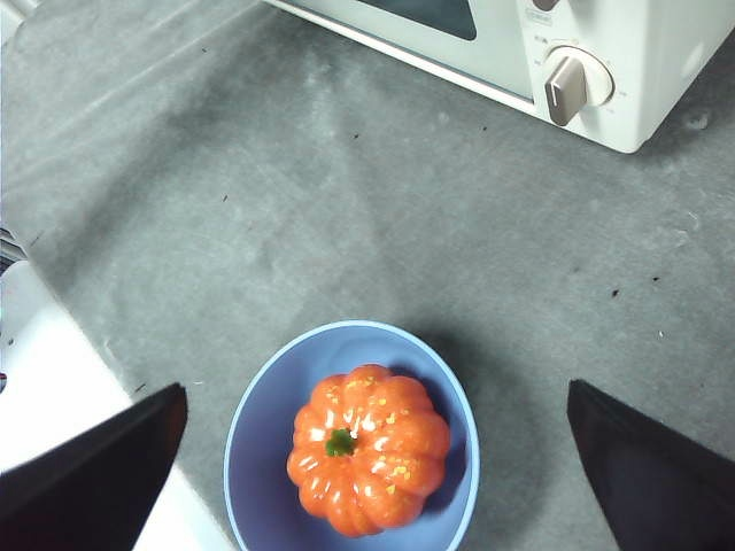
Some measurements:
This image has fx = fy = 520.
* **the orange pumpkin near x=371, y=436 relative to gripper:** left 0.1 in, down 3.5 in, forward 3.8 in
* **the blue bowl near x=269, y=519 separation from fingertips:** 7.4 in
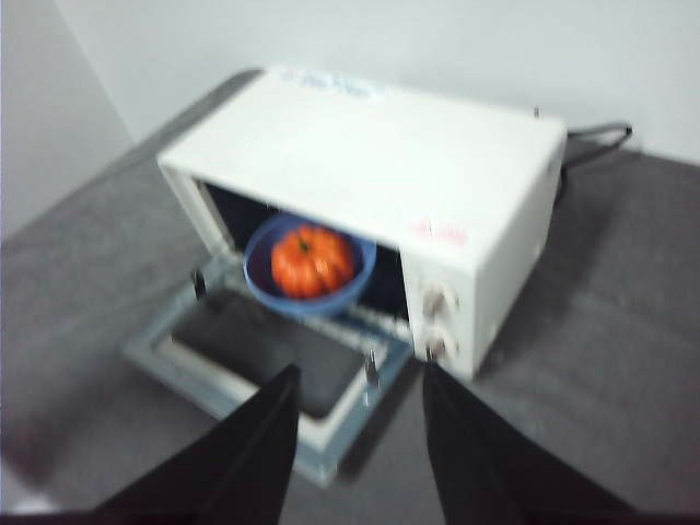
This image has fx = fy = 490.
* **the orange pumpkin near x=312, y=257 separation from fingertips:** 13.9 in
